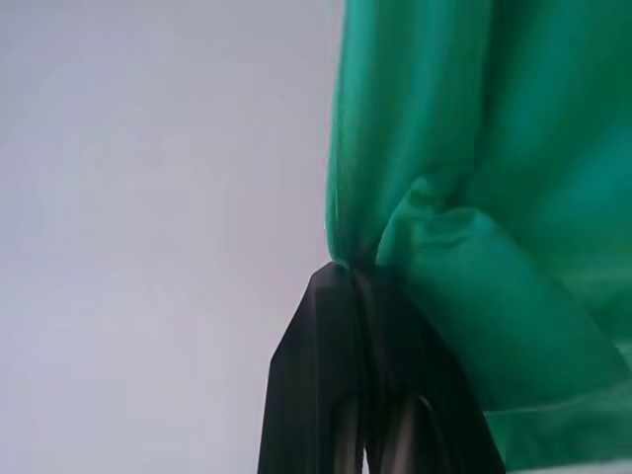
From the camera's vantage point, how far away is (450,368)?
6.3 centimetres

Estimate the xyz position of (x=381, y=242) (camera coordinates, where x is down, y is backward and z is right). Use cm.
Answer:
(0.1, -9.0, 1.5)

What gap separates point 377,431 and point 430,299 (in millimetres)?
31

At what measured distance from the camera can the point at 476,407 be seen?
6.3cm

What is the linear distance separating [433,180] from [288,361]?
5.2cm

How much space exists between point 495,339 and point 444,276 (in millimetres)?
16

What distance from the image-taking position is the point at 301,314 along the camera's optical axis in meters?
0.075

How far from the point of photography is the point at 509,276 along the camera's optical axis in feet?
0.262

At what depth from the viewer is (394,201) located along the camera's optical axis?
0.091 metres

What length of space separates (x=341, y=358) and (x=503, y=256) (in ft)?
0.136

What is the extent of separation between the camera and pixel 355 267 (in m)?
0.080

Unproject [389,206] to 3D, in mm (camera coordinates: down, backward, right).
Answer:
(-7, -91, 17)

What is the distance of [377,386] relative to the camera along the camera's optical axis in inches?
2.43

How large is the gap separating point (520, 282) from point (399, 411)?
0.039 metres

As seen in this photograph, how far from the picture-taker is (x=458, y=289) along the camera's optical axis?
0.272ft

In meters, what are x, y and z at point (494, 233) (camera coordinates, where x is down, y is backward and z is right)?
(-0.001, -0.086, 0.040)

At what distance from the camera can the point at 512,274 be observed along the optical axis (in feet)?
0.261

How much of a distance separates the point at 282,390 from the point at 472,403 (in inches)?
1.20
